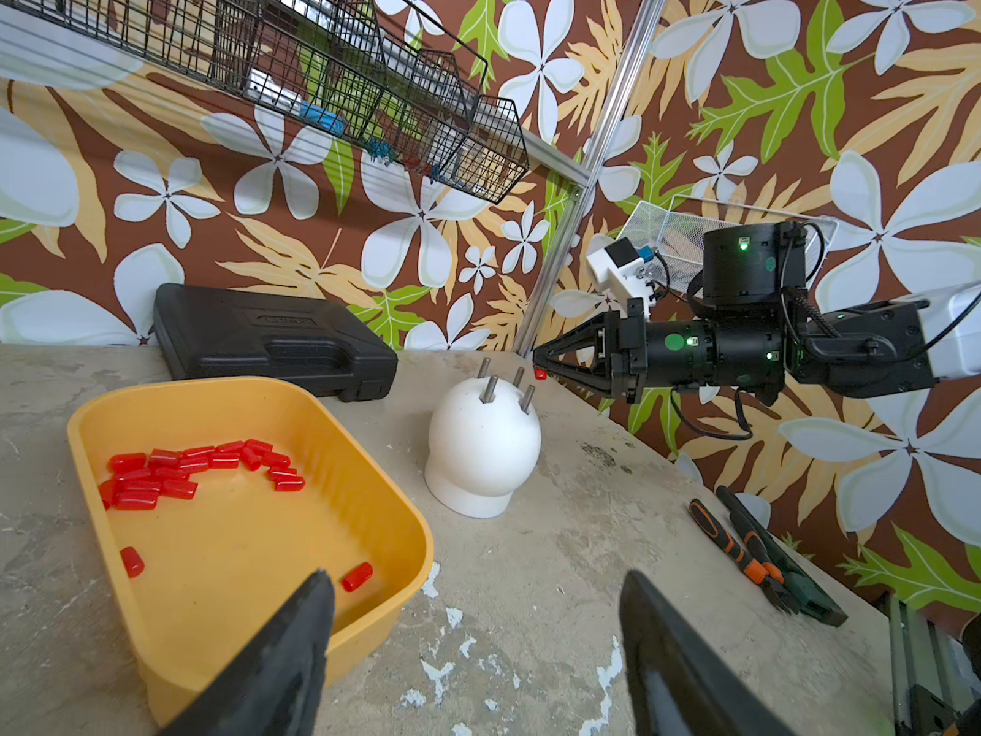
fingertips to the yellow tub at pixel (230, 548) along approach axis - 143 millimetres
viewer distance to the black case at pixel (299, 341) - 476 millimetres
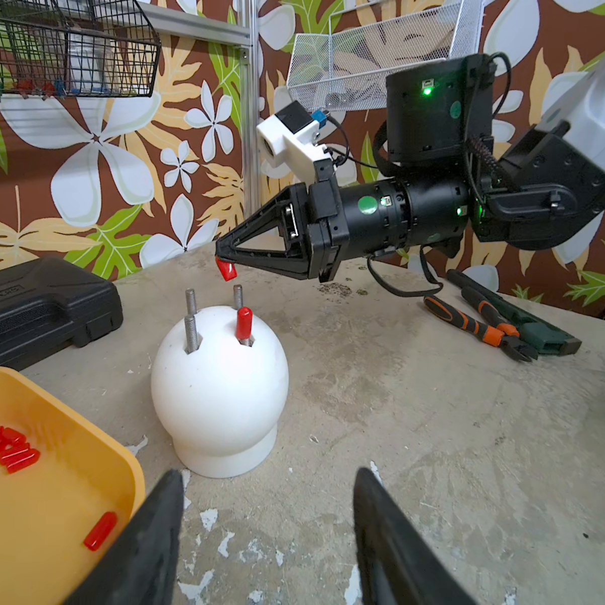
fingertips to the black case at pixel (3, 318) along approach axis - 274 millimetres
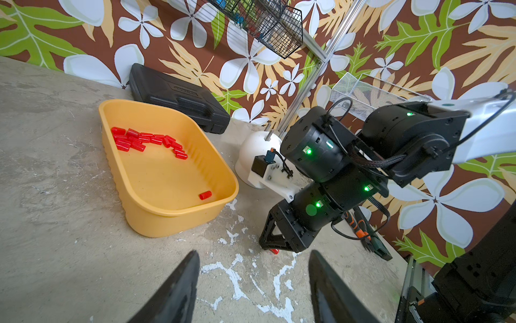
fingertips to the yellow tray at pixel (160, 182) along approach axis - 194 millimetres
